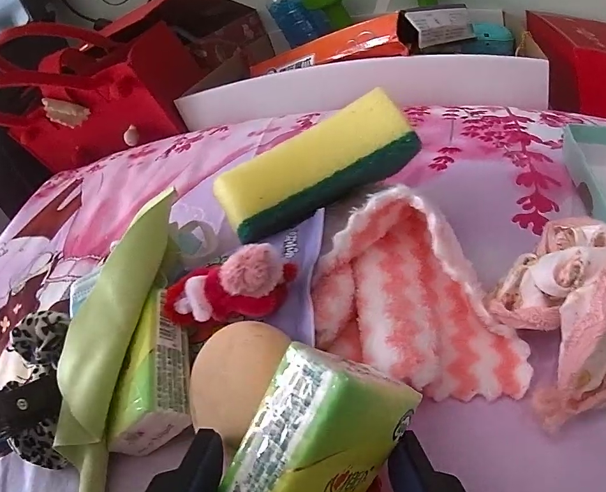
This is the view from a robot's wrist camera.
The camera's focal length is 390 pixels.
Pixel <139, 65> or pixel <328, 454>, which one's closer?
pixel <328, 454>

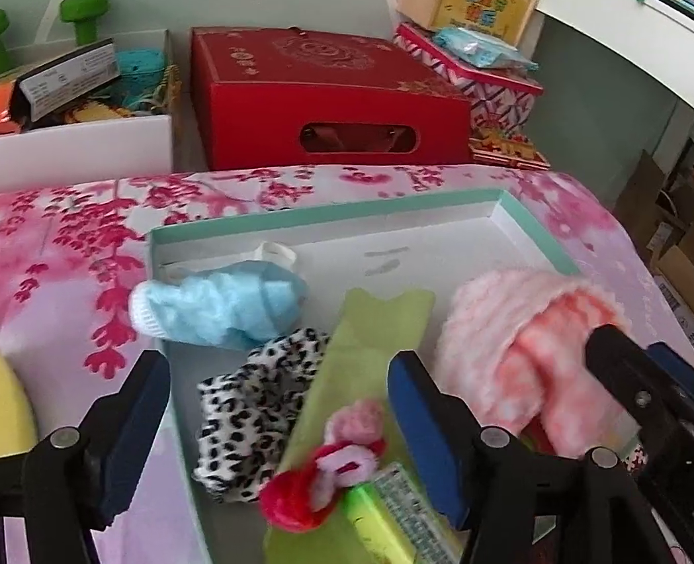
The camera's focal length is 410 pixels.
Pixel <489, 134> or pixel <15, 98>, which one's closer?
pixel <15, 98>

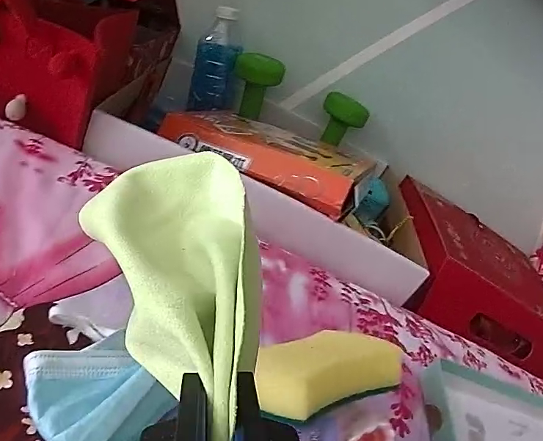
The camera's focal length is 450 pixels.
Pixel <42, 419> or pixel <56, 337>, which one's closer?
pixel <42, 419>

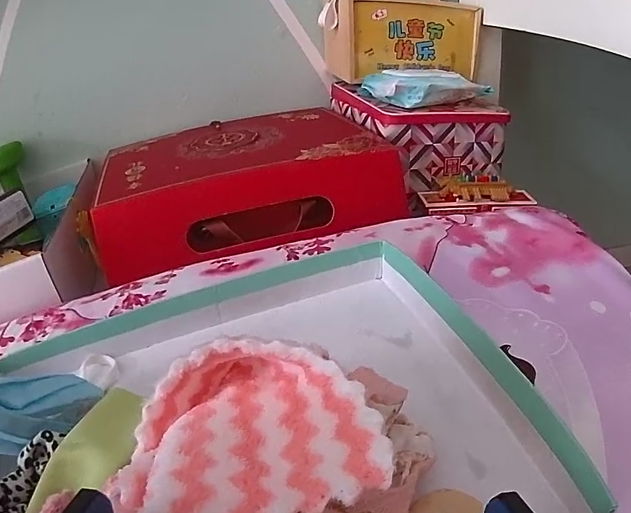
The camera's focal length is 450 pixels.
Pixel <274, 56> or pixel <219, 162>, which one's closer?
pixel <219, 162>

